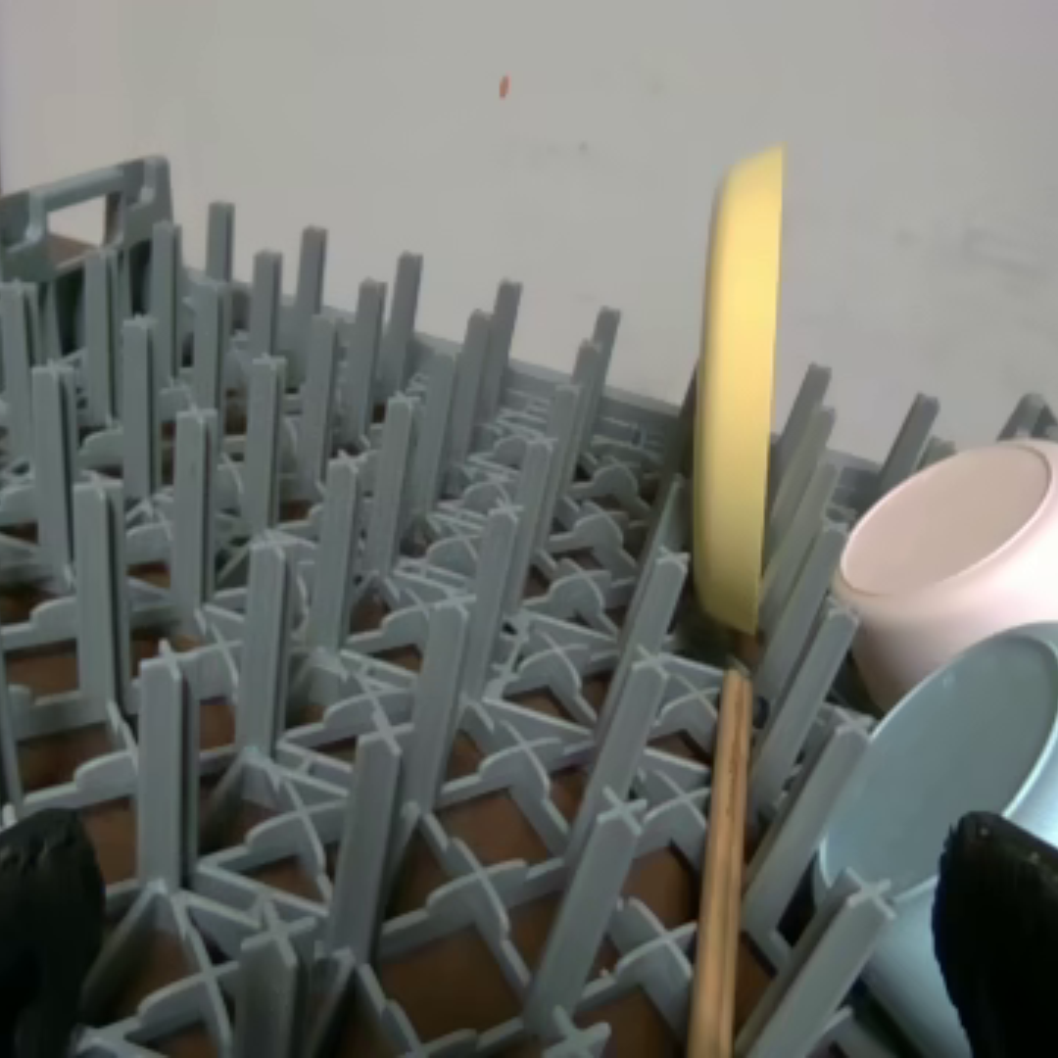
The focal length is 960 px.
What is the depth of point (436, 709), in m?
0.27
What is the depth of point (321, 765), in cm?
29.6
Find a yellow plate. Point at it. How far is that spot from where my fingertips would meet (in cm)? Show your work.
Where the fingertips would meet: pixel (498, 869), depth ~ 9.5 cm
Yellow plate: pixel (745, 239), depth ~ 28.9 cm
Forward = object depth - fingertip depth = 28.9 - 9.5 = 19.4 cm
Right of the fingertips ~ 7.3 cm
Down from the fingertips ~ -12.2 cm
Distance = sqrt(forward**2 + right**2 + down**2) = sqrt(19.4**2 + 7.3**2 + (-12.2)**2) = 24.1 cm
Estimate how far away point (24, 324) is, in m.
0.41
